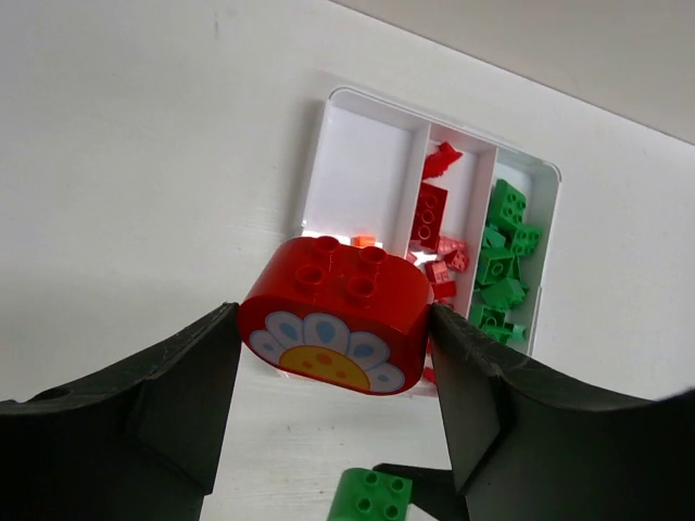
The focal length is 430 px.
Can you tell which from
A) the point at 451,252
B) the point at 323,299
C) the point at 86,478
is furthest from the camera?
the point at 451,252

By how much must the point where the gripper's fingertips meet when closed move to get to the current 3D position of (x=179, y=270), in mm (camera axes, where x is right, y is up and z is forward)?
(-143, 12, 219)

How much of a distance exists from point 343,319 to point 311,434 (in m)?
0.32

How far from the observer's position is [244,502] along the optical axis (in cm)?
38.6

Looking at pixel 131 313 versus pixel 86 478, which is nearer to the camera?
pixel 86 478

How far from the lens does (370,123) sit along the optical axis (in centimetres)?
42.4

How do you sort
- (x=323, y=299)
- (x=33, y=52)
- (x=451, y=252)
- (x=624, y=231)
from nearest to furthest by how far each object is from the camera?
(x=323, y=299)
(x=33, y=52)
(x=451, y=252)
(x=624, y=231)

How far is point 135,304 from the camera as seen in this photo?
14.02 inches

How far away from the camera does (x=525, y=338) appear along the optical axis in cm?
45.2

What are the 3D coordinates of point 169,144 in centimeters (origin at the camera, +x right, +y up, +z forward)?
(-15.7, 10.5, 36.6)

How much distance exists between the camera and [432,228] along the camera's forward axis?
1.399 feet

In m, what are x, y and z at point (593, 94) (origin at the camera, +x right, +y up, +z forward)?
(0.296, 0.209, 0.513)

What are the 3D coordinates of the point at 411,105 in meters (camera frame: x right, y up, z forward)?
(0.063, 0.169, 0.446)

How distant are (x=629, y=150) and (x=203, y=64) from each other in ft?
1.75

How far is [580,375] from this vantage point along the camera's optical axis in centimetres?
52.7

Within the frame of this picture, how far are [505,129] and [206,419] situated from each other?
47.9 centimetres

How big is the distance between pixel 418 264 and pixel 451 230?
0.05 m

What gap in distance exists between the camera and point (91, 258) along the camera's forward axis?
34.5 cm

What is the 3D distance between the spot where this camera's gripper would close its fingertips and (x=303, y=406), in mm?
284

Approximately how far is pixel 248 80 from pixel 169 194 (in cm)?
12.7

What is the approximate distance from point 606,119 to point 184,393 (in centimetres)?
62.1

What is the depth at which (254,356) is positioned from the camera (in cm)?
39.0

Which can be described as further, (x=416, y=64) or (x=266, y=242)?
(x=416, y=64)

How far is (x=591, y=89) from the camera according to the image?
502mm

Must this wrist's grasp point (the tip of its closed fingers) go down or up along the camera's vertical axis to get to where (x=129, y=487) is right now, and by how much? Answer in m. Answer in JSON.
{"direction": "down", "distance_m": 0.023}

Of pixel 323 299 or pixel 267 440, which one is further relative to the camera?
pixel 267 440

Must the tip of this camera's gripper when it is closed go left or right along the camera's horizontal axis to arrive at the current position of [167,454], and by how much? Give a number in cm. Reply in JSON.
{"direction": "left", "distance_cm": 3.2}
